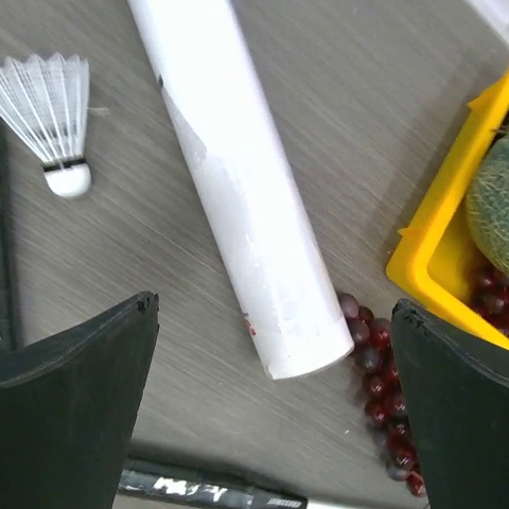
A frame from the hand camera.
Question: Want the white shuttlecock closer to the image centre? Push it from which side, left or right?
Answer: left

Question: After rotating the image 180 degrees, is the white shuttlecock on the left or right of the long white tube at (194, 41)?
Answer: right

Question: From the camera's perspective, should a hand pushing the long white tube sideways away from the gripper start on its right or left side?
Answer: right

